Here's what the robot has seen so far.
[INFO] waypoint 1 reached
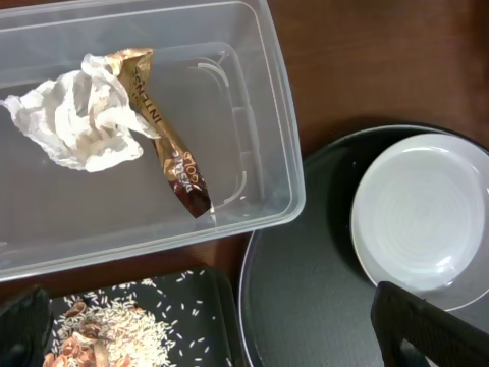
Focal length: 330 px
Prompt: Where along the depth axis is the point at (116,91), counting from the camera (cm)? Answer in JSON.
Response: {"estimate_cm": 28.1}

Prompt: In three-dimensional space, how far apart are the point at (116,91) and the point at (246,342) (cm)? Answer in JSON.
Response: {"estimate_cm": 27.5}

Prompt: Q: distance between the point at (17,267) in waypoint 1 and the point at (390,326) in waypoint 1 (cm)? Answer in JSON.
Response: {"estimate_cm": 25.1}

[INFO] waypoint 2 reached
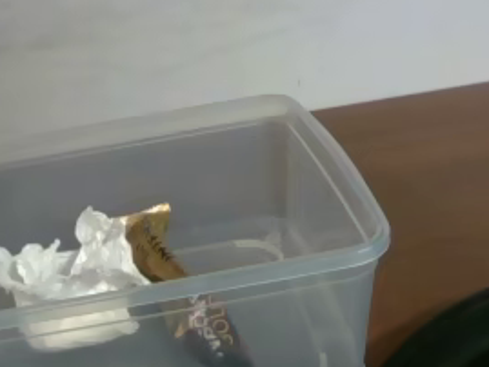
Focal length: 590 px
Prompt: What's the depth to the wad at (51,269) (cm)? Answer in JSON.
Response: {"estimate_cm": 35.3}

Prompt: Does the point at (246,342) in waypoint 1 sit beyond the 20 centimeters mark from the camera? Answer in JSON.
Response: {"estimate": true}

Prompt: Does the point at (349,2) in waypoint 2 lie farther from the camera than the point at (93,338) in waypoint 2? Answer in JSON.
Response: {"estimate": true}

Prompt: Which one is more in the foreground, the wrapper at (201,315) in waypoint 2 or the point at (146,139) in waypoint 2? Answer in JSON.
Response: {"estimate": "wrapper at (201,315) in waypoint 2"}

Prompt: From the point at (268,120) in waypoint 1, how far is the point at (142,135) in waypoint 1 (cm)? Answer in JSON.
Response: {"estimate_cm": 13.3}

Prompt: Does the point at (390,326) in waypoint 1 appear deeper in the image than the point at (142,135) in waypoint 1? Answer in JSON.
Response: {"estimate": false}

